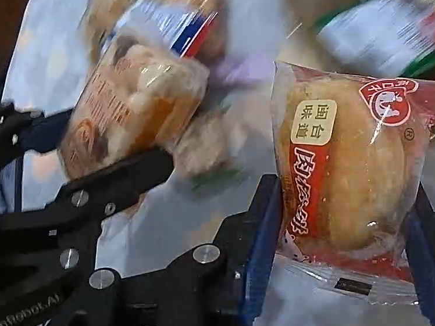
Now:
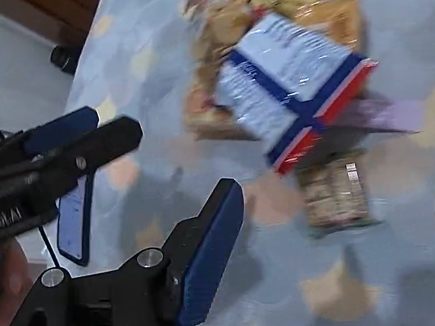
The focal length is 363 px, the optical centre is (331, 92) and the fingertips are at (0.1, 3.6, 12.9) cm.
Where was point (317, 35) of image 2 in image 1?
[173, 5]
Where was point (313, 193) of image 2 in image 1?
[182, 149]
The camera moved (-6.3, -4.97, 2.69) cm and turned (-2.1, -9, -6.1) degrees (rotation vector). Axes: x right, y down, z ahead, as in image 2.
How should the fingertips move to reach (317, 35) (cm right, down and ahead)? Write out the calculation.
Same point in image 1: (173, 5)
Lens distortion: too large to triangulate
Depth by eye ≈ 24.7 cm
Right of the camera = (x - centre x) × depth / focal length = (317 - 331) × 24.7 / 363 = -1.0 cm
Down from the camera = (y - centre y) × depth / focal length = (35 - 92) × 24.7 / 363 = -3.9 cm
Offset = (right, down, depth) - fingertips = (-1.0, -3.9, 24.7) - (0.1, 3.6, 12.9) = (-1.1, -7.5, 11.8) cm
Would closing now pinch that exact spot? no
